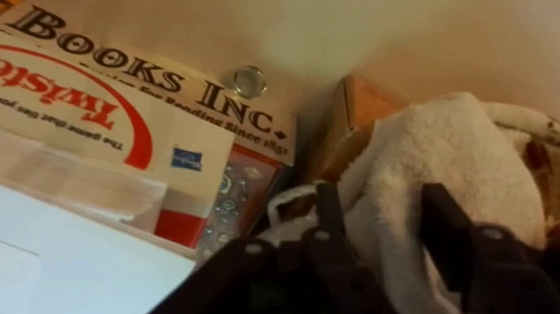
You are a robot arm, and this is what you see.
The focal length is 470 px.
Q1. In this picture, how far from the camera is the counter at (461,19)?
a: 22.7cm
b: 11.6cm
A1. a

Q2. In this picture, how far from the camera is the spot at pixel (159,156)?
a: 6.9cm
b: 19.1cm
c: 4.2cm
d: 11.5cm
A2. b

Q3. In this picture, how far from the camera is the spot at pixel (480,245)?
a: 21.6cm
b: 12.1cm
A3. b

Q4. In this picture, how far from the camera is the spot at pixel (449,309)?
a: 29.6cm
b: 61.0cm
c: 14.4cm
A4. c

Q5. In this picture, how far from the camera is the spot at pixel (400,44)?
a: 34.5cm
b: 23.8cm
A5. b

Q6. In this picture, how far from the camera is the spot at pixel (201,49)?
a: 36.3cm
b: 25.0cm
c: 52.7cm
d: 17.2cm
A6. b

